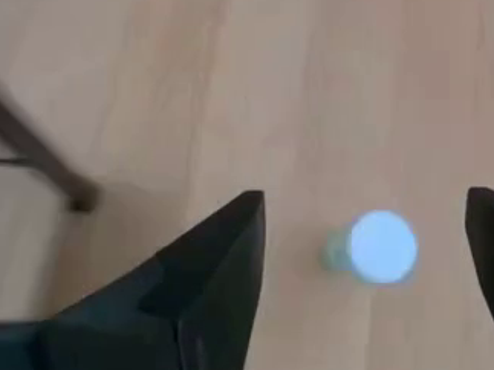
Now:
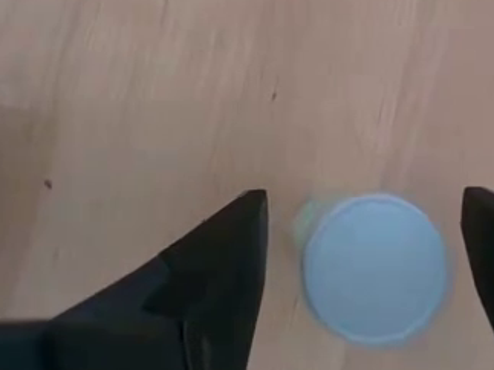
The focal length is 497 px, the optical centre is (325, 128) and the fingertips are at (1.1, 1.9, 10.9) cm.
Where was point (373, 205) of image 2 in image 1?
[377, 217]
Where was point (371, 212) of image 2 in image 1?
[376, 220]
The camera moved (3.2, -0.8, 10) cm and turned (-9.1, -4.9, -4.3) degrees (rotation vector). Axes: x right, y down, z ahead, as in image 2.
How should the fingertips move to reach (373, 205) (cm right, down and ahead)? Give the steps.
Match in image 1: (377, 217)
Lens distortion: small
With the camera's turn undone = (377, 217) rotated by (9.1, 4.9, 4.3) degrees = (415, 143)
Shift in y = 143 - 205 = -62 px
Pixels from centre = 143 - 128 = 15 px
Depth = (focal length × move down - pixels from centre × move ahead) / shift = (497 × (-0.8) - 15 × 10) / (-62) = (-397.6 - 150) / (-62) = -547.6 / (-62) = 8.8 cm
Right of the camera = (x - centre x) × depth / focal length = (373 - 325) × 8.8 / 497 = 0.8 cm
Down from the camera = (y - centre y) × depth / focal length = (205 - 128) × 8.8 / 497 = 1.4 cm
From the fingertips = (right, down, depth) - fingertips = (0.8, 1.4, 8.8) - (1.1, 1.9, 10.9) = (-0.3, -0.5, -2.1) cm
Between the fingers? maybe
